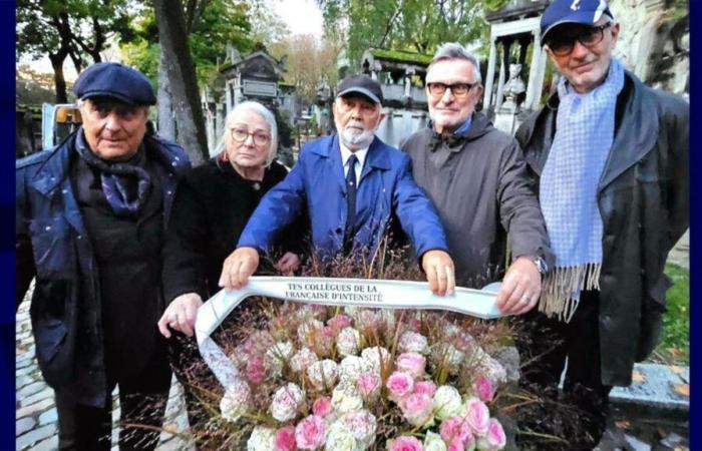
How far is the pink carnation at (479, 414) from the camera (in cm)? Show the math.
Opposite edges: (467, 400), (485, 432)
Real span ≈ 9.1 cm
Span in the image = √((485 − 467)² + (432 − 400)²) = 37 px
Focal length ≈ 430 px
Depth = focal length × real span / span in the image = 430 × 9.1 / 37 = 105.8 cm
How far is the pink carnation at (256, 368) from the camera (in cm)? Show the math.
Opposite edges: (256, 355), (256, 384)
Real span ≈ 7.6 cm
Span in the image = 384 − 355 = 29 px
Depth = focal length × real span / span in the image = 430 × 7.6 / 29 = 112.7 cm
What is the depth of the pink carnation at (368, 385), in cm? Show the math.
Opposite edges: (368, 372), (368, 398)
Real span ≈ 6.6 cm
Span in the image = 398 − 372 = 26 px
Depth = focal length × real span / span in the image = 430 × 6.6 / 26 = 109.2 cm
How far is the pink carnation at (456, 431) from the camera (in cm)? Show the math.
Opposite edges: (439, 432), (471, 432)
Real span ≈ 7.8 cm
Span in the image = 471 − 439 = 32 px
Depth = focal length × real span / span in the image = 430 × 7.8 / 32 = 104.8 cm
